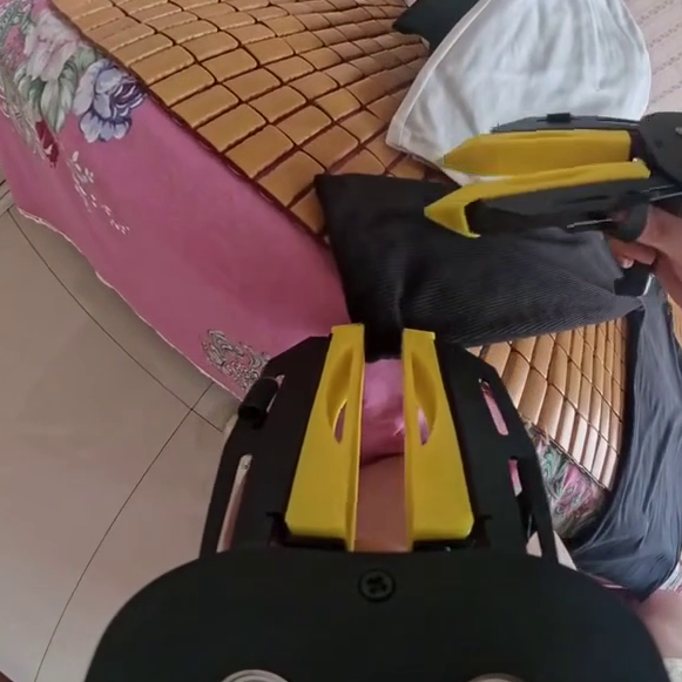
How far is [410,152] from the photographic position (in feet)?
0.777

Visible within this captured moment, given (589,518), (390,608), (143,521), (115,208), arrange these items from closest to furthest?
(390,608) → (115,208) → (589,518) → (143,521)

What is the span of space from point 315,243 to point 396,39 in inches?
13.83

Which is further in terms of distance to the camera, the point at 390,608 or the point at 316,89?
the point at 316,89

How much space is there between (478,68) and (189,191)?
265mm

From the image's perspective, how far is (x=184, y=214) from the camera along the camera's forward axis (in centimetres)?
19.9

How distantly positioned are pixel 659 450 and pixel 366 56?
27.44 inches

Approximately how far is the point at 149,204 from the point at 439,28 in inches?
11.94

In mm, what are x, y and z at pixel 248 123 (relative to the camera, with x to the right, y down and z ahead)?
(-68, -144, 192)

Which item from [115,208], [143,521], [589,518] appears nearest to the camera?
[115,208]

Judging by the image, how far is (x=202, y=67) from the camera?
0.186m

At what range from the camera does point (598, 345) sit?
0.315m

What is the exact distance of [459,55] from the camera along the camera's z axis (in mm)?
212

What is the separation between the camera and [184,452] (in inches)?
25.65

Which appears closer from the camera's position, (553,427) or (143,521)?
(553,427)

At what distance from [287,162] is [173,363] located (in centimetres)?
61.5

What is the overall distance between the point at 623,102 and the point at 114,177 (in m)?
0.501

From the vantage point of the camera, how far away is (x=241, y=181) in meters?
0.187

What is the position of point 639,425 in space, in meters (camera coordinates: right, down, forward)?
(0.411, 0.127, 0.333)

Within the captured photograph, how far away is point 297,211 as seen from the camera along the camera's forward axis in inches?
7.65

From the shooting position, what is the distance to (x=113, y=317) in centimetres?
65.3

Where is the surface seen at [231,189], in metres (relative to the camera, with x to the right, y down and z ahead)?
(-0.070, -0.092, 0.189)
